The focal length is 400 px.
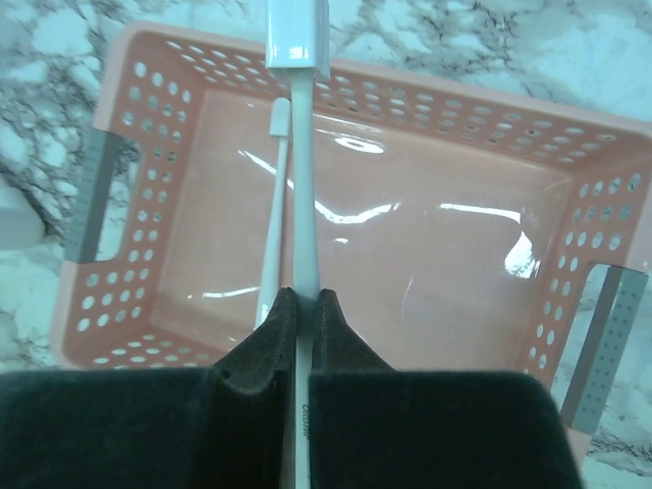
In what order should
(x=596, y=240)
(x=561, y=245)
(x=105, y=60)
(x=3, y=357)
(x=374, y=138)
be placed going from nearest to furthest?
(x=596, y=240)
(x=561, y=245)
(x=374, y=138)
(x=105, y=60)
(x=3, y=357)

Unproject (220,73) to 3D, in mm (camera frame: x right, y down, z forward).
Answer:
(-71, -114, 261)

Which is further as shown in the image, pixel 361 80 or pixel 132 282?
pixel 132 282

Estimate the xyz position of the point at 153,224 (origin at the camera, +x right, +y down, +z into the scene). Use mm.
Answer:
(-127, -16, 287)

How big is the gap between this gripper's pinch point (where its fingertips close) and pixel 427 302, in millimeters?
146

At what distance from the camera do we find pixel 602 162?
21.4cm

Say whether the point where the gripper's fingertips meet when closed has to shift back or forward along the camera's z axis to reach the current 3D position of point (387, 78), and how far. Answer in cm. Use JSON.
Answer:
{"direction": "forward", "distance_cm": 4.8}

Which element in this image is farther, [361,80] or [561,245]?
[561,245]

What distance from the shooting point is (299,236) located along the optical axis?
0.13 m

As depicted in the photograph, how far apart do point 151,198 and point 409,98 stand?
18.5 cm

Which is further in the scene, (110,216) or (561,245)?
(110,216)

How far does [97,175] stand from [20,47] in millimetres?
206

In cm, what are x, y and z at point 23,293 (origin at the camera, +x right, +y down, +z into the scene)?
(-26.5, 4.0, 34.3)

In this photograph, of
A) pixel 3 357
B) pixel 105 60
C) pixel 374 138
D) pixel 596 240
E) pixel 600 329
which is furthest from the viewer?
pixel 3 357

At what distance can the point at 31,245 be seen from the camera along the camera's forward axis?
12.71 inches

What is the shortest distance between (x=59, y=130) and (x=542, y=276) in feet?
1.28

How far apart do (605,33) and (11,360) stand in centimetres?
52.3

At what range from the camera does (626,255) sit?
0.18m

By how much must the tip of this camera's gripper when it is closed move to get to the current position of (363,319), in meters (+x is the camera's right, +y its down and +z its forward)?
(0.030, 0.031, 0.134)

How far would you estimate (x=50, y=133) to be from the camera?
0.33m

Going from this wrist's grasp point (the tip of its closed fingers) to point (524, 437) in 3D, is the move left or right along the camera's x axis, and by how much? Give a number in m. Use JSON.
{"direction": "right", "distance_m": 0.021}

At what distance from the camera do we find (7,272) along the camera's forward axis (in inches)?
13.59

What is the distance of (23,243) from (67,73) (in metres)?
0.14

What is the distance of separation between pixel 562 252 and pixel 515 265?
30mm

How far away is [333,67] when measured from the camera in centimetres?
20.3

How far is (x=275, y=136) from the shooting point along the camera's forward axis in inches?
10.80

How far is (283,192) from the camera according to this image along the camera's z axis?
286 mm
